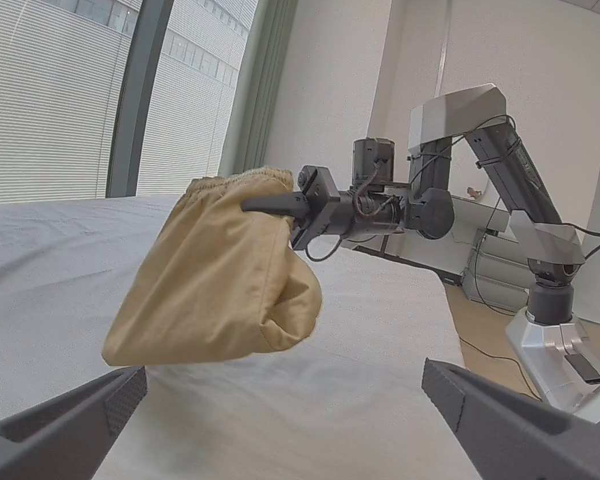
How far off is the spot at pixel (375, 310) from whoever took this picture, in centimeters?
73.3 centimeters
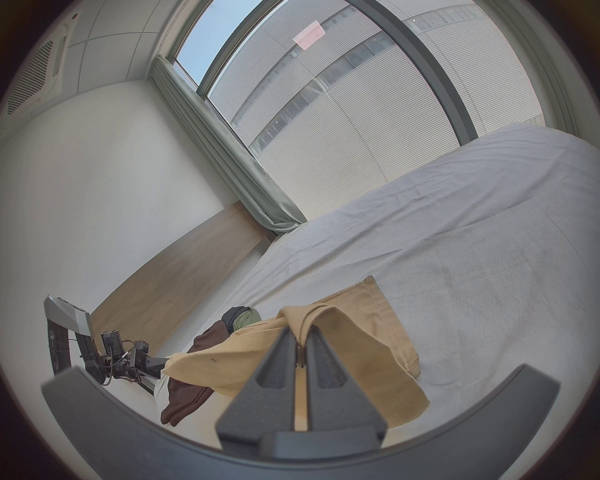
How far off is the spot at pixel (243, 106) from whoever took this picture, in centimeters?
105.2 centimeters
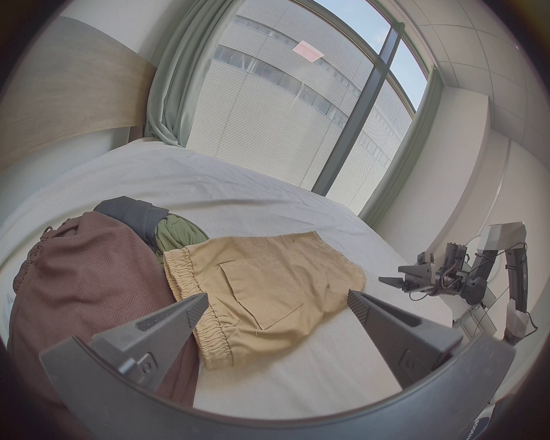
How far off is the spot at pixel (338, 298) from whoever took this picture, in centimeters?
29.1 centimeters
